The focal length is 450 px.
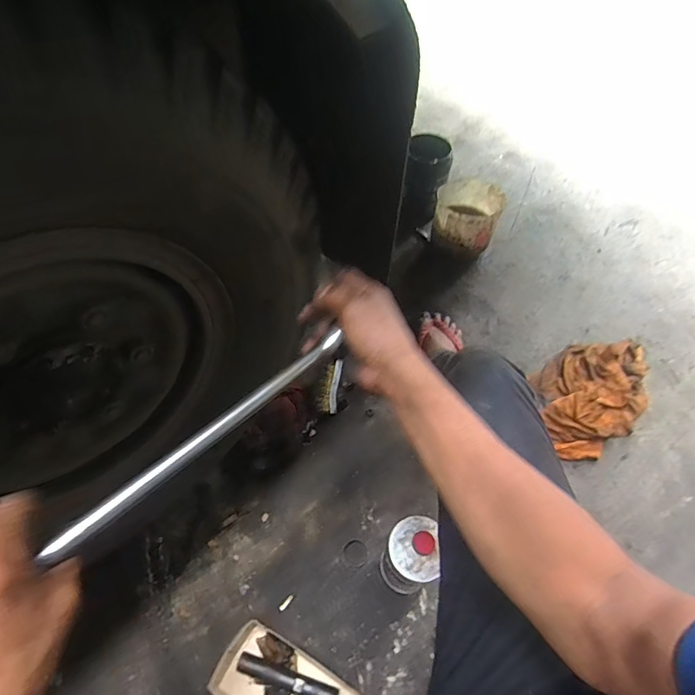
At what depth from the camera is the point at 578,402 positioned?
2.884ft

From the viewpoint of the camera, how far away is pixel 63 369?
1.575 feet

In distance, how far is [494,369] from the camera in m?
0.486

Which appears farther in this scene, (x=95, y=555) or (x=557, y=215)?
(x=557, y=215)

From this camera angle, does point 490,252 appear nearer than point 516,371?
No

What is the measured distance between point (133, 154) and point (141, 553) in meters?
0.683

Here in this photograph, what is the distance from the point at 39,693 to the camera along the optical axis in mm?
236

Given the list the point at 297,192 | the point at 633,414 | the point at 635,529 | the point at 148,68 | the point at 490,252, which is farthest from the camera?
the point at 490,252

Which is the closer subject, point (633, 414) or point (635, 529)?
point (635, 529)

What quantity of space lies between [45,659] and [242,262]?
39.3cm

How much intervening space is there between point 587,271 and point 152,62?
108.0 cm

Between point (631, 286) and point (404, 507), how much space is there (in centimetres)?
78.7

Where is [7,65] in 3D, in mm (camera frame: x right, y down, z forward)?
(-212, -176, 279)

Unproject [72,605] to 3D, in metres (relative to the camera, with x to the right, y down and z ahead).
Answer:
(-0.164, 0.154, 0.267)

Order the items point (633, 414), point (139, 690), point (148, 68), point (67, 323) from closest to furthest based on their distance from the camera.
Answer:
point (148, 68), point (67, 323), point (139, 690), point (633, 414)

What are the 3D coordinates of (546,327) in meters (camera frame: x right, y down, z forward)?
(0.466, -0.047, 1.050)

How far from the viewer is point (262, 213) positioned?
0.491m

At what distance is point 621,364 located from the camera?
94.1 cm

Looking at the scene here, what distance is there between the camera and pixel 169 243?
453mm

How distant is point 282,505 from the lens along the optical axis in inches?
32.38

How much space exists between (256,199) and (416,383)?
25.9cm

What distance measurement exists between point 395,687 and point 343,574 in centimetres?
17.2

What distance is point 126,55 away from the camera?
32.7cm
